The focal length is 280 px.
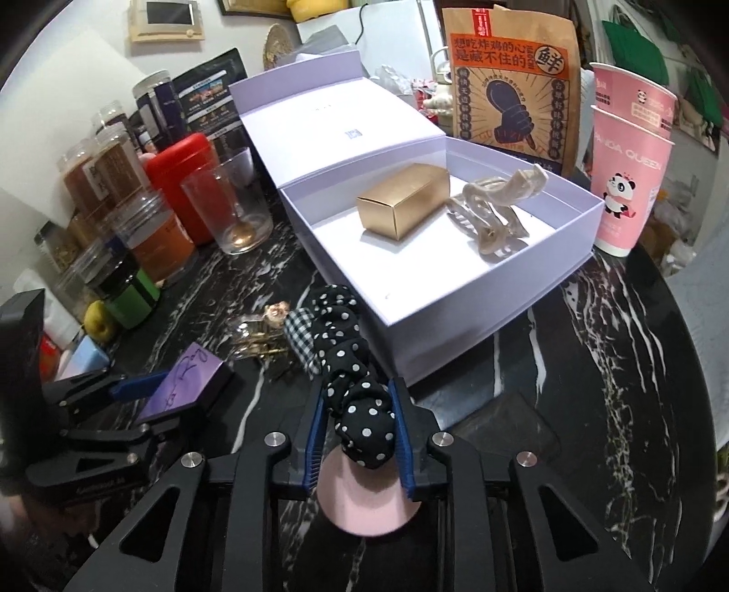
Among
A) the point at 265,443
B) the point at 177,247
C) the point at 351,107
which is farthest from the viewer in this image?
the point at 351,107

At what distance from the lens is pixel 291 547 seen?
0.11 metres

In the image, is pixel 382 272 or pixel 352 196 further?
pixel 352 196

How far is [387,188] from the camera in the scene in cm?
24.3

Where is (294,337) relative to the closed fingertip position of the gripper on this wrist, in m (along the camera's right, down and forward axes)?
(-0.038, -0.021, 0.029)

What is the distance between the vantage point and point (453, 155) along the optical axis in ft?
1.00

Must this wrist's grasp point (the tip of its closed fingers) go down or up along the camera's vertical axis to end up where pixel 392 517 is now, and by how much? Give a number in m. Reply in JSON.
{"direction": "down", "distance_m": 0.051}

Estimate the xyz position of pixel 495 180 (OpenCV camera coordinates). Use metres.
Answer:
(0.111, -0.106, 0.191)

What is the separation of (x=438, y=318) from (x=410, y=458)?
7.3 cm

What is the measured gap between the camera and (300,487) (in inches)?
2.52

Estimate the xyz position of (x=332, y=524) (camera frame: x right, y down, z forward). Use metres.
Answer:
(-0.014, 0.110, 0.113)

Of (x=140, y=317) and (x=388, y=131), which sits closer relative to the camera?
(x=140, y=317)

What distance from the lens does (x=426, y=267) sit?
0.22 metres

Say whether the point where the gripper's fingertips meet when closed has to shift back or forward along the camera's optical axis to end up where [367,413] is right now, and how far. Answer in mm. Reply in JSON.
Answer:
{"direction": "back", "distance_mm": 29}

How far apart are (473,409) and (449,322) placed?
0.05 m

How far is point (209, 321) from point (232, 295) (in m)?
0.04

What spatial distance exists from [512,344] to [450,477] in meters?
0.12

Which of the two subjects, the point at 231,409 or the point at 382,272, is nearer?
the point at 231,409

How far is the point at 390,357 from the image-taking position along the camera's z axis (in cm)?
13.8

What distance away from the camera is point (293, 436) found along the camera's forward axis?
82 millimetres

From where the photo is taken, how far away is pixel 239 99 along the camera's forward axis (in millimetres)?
309

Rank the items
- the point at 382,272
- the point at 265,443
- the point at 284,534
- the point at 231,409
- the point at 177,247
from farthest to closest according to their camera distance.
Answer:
1. the point at 177,247
2. the point at 382,272
3. the point at 231,409
4. the point at 284,534
5. the point at 265,443

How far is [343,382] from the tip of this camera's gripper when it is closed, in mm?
20

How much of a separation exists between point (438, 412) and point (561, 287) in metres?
0.14

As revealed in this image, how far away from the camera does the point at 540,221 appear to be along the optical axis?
23.1 cm

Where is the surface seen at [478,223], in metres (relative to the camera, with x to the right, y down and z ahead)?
(0.102, -0.075, 0.217)
